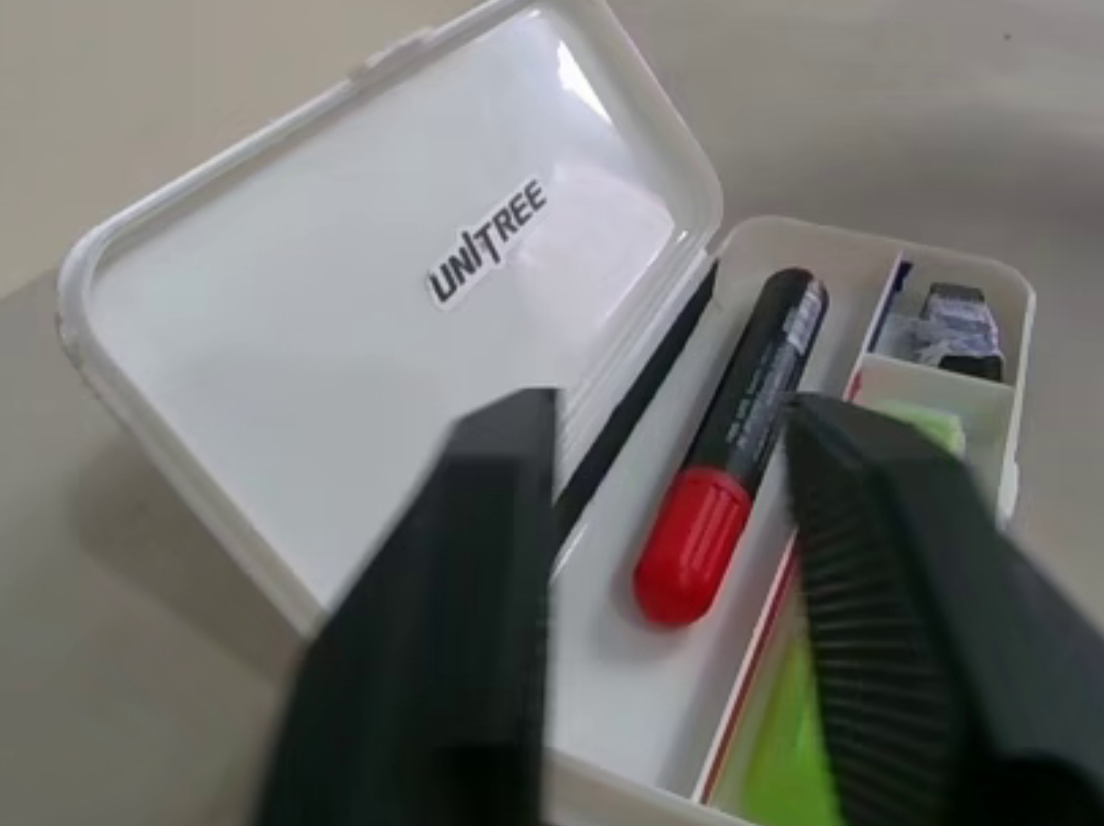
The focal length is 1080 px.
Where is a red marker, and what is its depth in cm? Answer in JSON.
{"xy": [705, 506], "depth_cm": 22.0}
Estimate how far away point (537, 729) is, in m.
0.063
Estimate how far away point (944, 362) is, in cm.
27.4
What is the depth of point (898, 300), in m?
0.314
